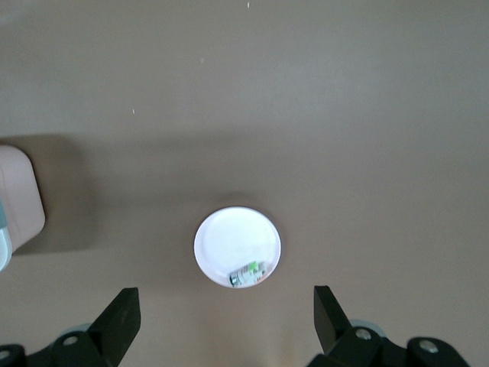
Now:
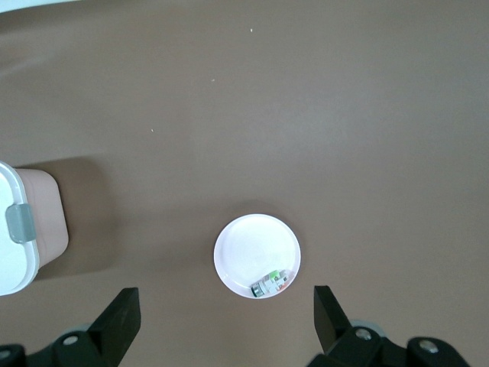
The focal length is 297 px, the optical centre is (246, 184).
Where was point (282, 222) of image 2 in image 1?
[264, 216]
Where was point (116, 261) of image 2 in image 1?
[95, 243]
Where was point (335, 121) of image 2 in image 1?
[330, 117]
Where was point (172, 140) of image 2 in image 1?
[155, 123]
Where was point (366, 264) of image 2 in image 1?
[344, 261]
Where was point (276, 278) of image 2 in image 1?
[255, 271]
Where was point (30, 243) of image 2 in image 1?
[1, 231]
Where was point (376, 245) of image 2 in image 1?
[356, 244]
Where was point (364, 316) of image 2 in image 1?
hidden
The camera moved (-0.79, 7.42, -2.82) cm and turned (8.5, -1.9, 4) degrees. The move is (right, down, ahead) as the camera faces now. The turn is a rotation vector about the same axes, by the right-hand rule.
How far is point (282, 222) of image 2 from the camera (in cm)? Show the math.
Match in image 1: (264, 216)
Lens distortion: small
Without the rotation = (264, 216) rotated by (-8.5, 1.9, -4) degrees = (278, 260)
Parallax in y = 260 - 222 = 38 px
Pixels from centre = 260 - 184 = 76 px
Depth = (focal length × move down - pixels from centre × move ahead) / parallax = (297 × 7.42 - 76 × (-2.82)) / 38 = (2203.74 - (-214.32)) / 38 = 2418.06 / 38 = 63.6 cm
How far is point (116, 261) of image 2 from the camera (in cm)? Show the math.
Match in image 1: (95, 243)
Lens distortion: small
Without the rotation = (95, 243) rotated by (-8.5, 1.9, -4) degrees = (107, 300)
Parallax in y = 300 - 261 = 39 px
Pixels from centre = 300 - 184 = 116 px
Depth = (focal length × move down - pixels from centre × move ahead) / parallax = (297 × 7.42 - 116 × (-2.82)) / 39 = (2203.74 - (-327.12)) / 39 = 2530.86 / 39 = 64.9 cm
